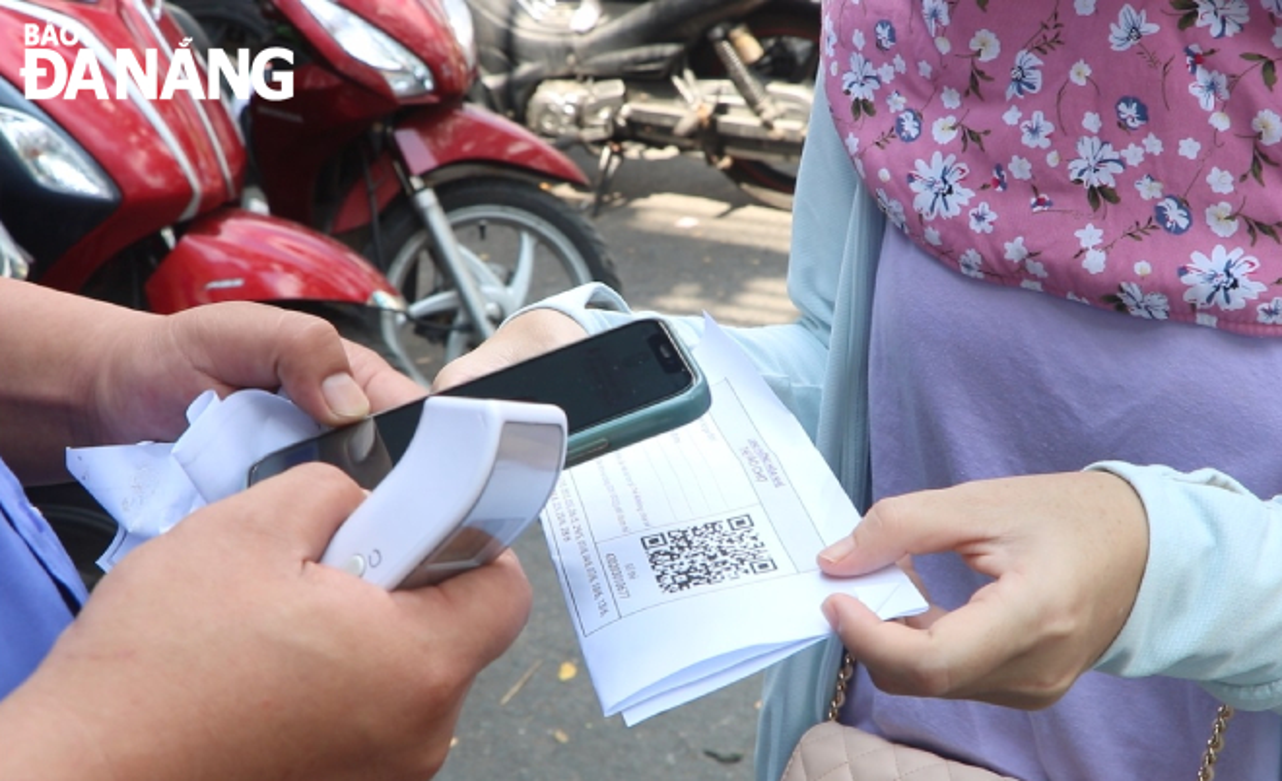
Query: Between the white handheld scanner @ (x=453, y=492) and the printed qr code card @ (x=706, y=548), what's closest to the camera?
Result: the white handheld scanner
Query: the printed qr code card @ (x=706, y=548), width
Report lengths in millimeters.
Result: ~104 mm
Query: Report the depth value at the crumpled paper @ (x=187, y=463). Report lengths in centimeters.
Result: ~64.0 cm
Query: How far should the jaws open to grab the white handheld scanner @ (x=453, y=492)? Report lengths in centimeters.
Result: ~3.9 cm
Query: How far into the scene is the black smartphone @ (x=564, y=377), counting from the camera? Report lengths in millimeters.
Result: ~642 mm
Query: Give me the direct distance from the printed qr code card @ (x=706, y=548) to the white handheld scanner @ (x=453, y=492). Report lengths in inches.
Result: ~4.4 in
